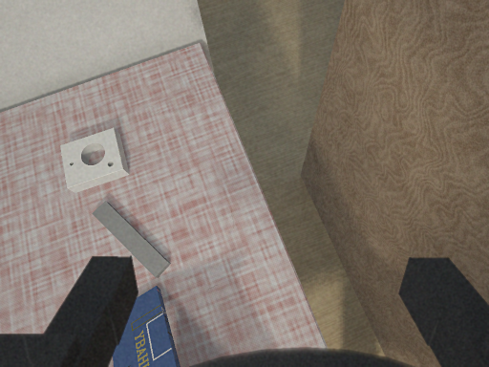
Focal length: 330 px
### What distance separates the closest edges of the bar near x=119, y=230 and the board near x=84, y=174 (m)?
approx. 0.025 meters

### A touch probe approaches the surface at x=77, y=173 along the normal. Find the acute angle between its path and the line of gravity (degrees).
approx. 0 degrees

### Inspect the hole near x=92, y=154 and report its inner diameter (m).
approx. 0.027 meters

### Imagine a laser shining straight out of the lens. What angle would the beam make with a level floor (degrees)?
approx. 70 degrees

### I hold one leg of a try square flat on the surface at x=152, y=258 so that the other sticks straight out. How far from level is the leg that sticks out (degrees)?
approx. 90 degrees

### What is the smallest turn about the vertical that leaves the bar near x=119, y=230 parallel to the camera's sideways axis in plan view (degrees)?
approx. 41 degrees

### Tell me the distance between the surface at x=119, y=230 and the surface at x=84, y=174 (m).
approx. 0.076 meters

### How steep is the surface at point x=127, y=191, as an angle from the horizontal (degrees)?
approx. 0 degrees

